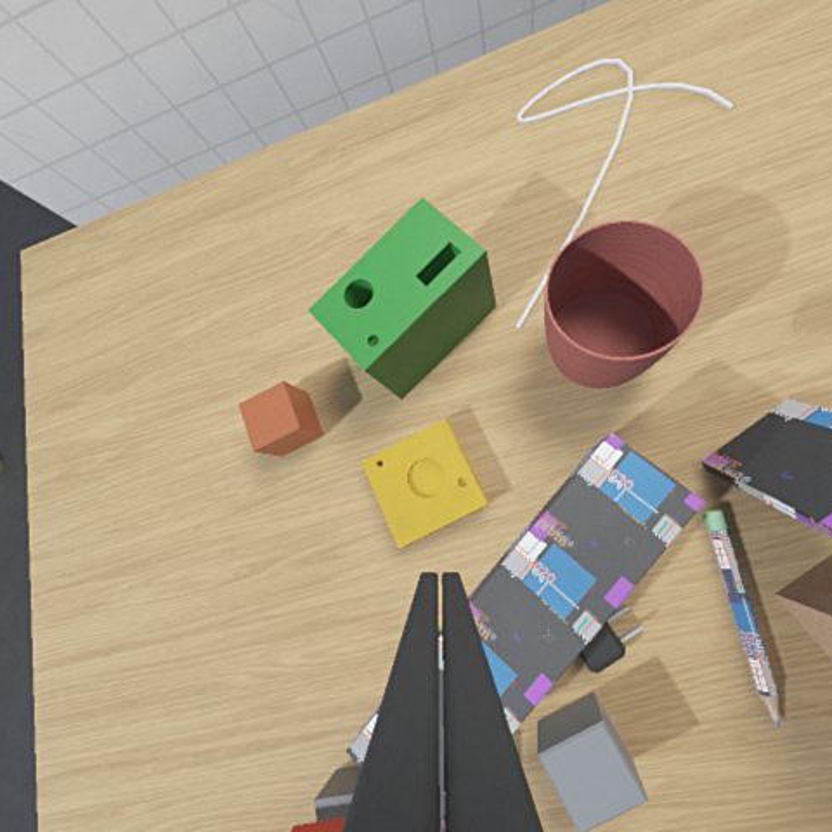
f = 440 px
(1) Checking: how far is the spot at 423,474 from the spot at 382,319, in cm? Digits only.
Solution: 11
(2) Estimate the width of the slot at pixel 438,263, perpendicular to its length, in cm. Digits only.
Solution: 1
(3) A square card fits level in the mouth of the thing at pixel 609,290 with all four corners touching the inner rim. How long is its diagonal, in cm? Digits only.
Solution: 8
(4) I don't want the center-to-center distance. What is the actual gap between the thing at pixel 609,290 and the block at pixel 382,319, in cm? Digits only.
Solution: 4
